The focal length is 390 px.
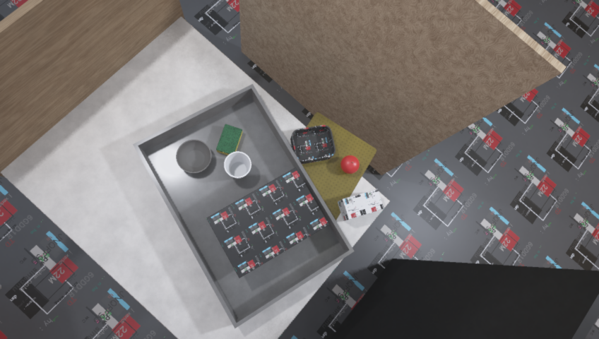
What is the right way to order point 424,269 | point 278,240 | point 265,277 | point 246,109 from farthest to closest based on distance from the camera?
point 424,269 → point 246,109 → point 265,277 → point 278,240

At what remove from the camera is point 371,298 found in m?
1.718

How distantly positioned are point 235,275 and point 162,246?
23.5cm

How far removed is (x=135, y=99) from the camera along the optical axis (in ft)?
4.042

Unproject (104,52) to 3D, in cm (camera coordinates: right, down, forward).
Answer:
(-56.9, -34.0, 112.8)

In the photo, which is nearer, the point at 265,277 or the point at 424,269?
the point at 265,277

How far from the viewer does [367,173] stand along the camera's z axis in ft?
6.435

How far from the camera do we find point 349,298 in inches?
71.86

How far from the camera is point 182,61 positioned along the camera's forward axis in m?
1.277

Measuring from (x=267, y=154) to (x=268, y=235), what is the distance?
0.936 feet

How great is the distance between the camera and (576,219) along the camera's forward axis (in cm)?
205.2

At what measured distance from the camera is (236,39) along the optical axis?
202.1 centimetres

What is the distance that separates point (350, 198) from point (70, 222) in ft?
2.721

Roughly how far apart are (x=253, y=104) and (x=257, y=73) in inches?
30.72

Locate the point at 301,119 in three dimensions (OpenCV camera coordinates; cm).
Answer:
(0.9, -25.4, 197.5)

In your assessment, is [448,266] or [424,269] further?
[424,269]

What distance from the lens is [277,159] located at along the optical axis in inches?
49.07
